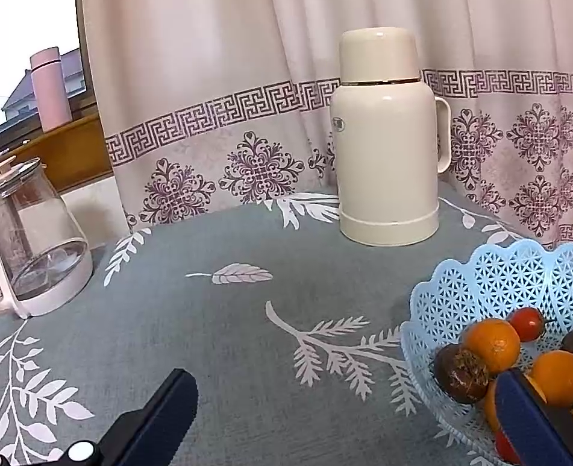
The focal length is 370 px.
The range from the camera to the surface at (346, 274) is 373 mm.
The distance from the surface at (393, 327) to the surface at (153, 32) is 562 mm.
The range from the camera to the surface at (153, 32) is 519 mm.
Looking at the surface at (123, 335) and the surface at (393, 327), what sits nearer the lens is the surface at (393, 327).
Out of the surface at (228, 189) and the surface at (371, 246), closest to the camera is the surface at (371, 246).
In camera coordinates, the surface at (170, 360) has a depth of 303 mm.
